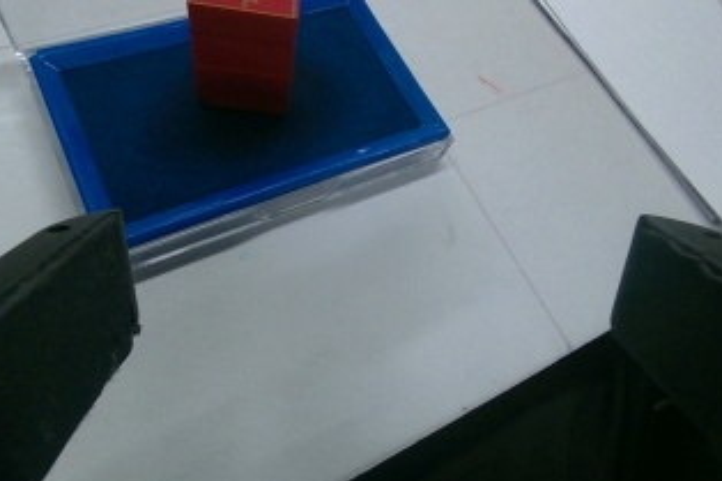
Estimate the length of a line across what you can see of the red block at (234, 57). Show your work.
Physical span ~ 3.3 cm
Opposite edges: (194, 57), (293, 57)
Span in pixels = 293 - 194 = 99 px
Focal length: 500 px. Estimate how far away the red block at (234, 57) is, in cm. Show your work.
Depth = focal length * physical span / span in pixels = 500 * 3.3 / 99 = 16.7 cm
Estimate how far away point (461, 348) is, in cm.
17.9
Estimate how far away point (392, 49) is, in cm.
20.5
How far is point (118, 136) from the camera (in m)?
0.171
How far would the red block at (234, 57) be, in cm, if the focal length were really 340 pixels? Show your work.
Depth = focal length * physical span / span in pixels = 340 * 3.3 / 99 = 11.3 cm
